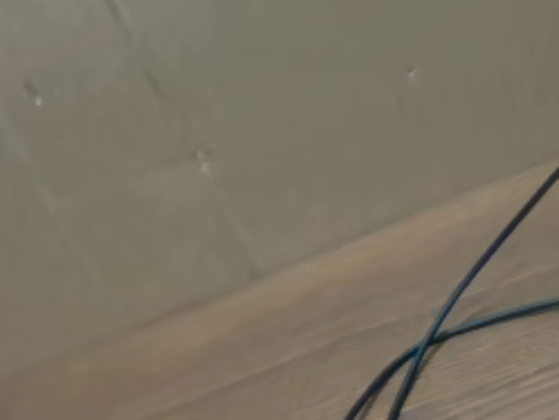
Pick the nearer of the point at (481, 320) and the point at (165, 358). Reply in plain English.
Depth-wise, of the point at (481, 320) and the point at (165, 358), the nearer is the point at (481, 320).
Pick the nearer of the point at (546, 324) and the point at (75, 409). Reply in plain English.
Depth-wise, of the point at (546, 324) and the point at (75, 409), the nearer is the point at (546, 324).
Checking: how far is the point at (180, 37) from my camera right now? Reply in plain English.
The point at (180, 37) has a depth from the camera of 23.7 in.
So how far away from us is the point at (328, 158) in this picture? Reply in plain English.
In this image, the depth of the point at (328, 158) is roughly 24.6 in.
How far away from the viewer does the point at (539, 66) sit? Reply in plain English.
The distance between the lens and the point at (539, 66) is 22.7 in.
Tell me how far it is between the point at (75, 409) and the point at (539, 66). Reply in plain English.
The direct distance between the point at (75, 409) and the point at (539, 66) works out to 18.6 in.
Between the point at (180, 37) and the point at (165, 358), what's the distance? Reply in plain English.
The distance separating the point at (180, 37) and the point at (165, 358) is roughly 10.4 in.
